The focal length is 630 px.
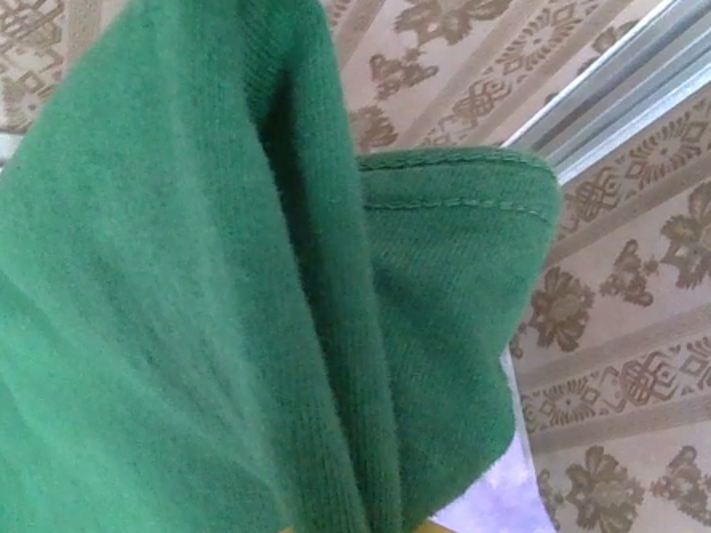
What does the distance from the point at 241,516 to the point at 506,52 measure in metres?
0.366

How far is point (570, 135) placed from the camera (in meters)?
0.454

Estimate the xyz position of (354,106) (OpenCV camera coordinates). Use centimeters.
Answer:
(-0.1, -10.7, 43.1)

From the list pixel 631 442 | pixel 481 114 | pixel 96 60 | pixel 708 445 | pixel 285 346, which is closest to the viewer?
pixel 285 346

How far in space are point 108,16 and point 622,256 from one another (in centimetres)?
35.2

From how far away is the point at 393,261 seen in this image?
3.53 inches

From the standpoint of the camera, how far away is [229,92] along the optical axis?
7.4 cm

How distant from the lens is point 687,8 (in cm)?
36.7

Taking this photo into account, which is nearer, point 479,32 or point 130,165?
point 130,165

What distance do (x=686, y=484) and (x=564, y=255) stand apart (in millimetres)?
187

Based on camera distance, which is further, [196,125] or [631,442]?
[631,442]

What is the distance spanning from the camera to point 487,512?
366 millimetres

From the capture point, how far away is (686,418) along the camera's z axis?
0.380 metres

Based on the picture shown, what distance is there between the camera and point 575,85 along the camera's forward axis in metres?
0.439

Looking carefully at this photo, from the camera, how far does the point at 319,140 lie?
3.07 inches

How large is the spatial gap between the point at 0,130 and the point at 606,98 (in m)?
0.389

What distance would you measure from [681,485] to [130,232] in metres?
0.397

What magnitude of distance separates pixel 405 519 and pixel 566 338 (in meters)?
0.432

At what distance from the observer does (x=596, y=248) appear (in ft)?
1.502

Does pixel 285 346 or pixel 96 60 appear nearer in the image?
pixel 285 346

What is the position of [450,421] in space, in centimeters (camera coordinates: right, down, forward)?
(1.3, 2.1, 8.4)

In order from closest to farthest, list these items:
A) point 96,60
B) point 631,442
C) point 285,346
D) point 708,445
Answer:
point 285,346
point 96,60
point 708,445
point 631,442

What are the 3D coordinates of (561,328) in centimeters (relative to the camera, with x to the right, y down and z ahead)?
(16.0, 4.9, 48.4)
